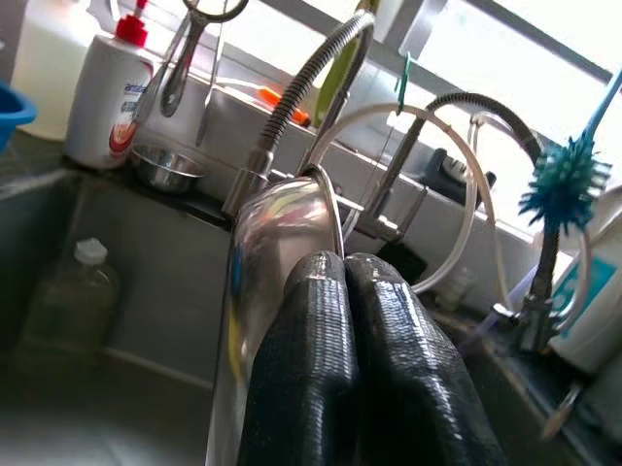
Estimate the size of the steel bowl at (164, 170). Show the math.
Actual size ~ 8.0 cm
Endpoints: (130, 158), (195, 181)
Size in pixels = sqrt((195 - 130)**2 + (181 - 158)**2) = 69 px
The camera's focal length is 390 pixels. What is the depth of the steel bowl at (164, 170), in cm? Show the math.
Distance from the camera = focal length * actual size / size in pixels = 390 * 8.0 / 69 = 45.2 cm
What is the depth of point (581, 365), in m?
0.453
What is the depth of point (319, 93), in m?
0.476
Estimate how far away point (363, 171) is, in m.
0.512
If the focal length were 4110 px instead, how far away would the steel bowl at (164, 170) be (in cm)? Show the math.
Distance from the camera = focal length * actual size / size in pixels = 4110 * 8.0 / 69 = 476.5 cm
